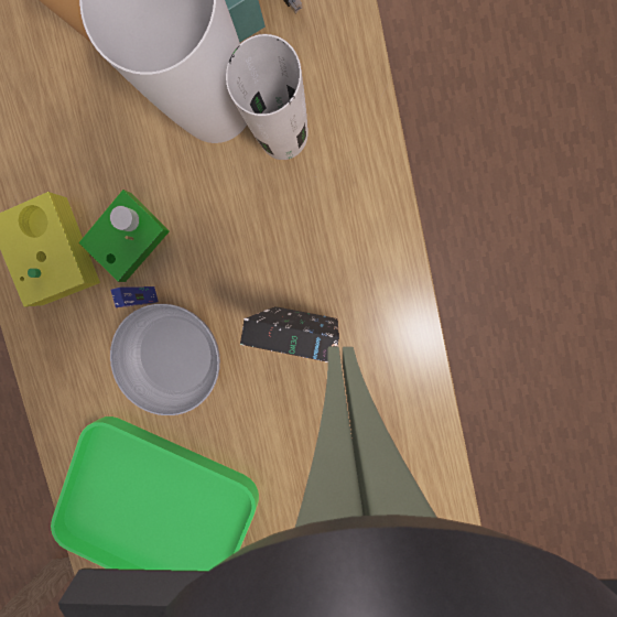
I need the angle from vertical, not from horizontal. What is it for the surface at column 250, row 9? 0°
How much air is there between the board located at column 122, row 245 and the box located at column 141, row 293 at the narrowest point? 30 millimetres
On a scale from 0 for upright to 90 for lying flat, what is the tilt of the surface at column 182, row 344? 90°
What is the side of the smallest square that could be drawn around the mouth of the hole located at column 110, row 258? 14 millimetres
